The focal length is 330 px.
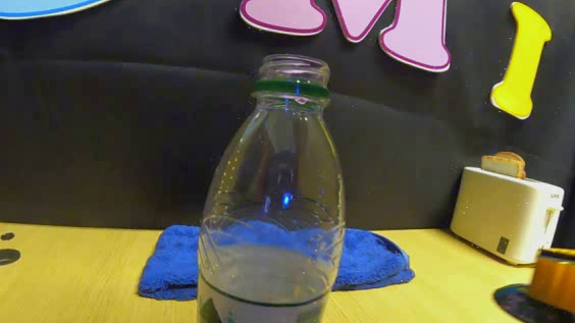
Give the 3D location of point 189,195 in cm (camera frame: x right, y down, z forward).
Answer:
(-13.3, 5.0, 43.3)

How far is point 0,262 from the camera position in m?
0.254

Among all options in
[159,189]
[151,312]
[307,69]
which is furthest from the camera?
[159,189]

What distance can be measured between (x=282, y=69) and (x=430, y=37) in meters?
0.464

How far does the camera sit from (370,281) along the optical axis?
0.334m

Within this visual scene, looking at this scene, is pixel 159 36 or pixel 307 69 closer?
pixel 307 69

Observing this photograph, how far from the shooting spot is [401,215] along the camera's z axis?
0.581m

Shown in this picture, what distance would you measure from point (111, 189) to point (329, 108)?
0.323 meters

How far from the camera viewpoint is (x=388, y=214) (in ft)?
1.866

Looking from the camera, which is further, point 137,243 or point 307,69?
point 137,243

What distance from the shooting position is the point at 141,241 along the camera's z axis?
38.8 cm

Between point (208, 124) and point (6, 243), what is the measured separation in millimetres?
329

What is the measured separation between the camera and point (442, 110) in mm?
525

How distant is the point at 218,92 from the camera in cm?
40.0

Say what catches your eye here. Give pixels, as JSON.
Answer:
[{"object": "water bottle", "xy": [268, 243]}]

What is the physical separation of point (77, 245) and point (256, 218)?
1.176 ft

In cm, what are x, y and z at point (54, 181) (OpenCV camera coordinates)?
(-31.3, 1.9, 36.7)

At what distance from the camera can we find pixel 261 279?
10.5cm
